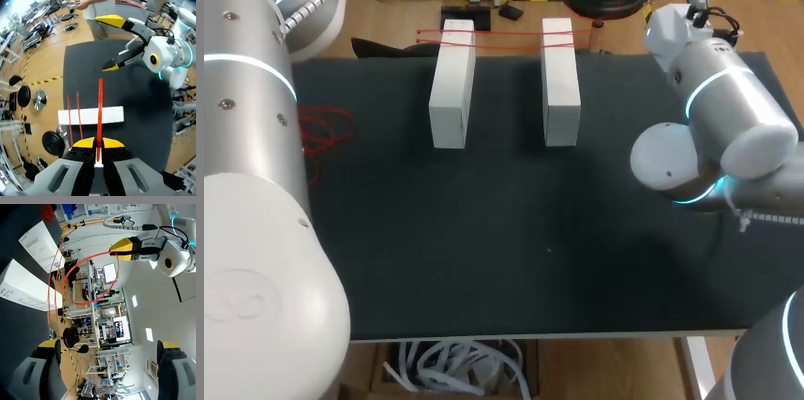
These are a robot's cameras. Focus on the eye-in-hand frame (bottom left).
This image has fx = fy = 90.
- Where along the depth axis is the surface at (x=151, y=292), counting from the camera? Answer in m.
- about 2.6m
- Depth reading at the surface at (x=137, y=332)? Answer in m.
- about 4.5m
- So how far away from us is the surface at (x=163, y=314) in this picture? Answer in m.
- about 2.0m
